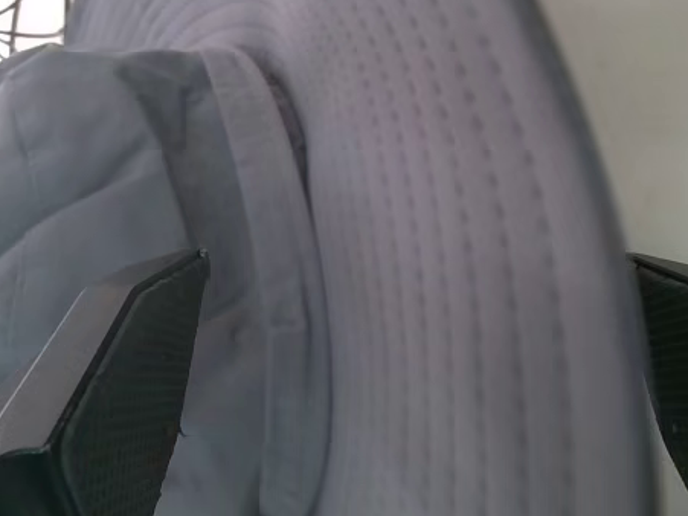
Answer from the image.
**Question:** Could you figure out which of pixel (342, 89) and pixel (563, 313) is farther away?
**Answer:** Pixel (342, 89)

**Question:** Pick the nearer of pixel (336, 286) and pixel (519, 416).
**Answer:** Pixel (519, 416)

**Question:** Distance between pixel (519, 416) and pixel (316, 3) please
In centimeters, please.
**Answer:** About 8.0 centimeters

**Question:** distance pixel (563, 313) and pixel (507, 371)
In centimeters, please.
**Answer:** About 1.2 centimeters

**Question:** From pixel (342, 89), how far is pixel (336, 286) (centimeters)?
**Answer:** About 3.7 centimeters

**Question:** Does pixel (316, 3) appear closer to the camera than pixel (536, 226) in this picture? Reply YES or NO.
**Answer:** NO

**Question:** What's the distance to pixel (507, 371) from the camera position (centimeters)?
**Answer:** About 7.3 centimeters

